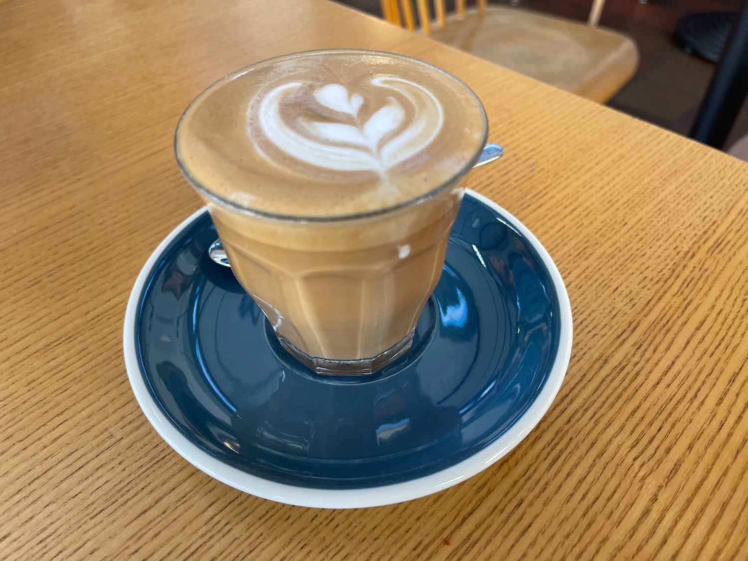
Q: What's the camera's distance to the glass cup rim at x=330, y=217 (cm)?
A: about 17.8 centimeters
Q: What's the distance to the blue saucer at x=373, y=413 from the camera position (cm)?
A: about 22.4 centimeters
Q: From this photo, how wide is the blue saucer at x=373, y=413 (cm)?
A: about 14.0 centimeters
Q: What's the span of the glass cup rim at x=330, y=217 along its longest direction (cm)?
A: about 8.2 centimeters
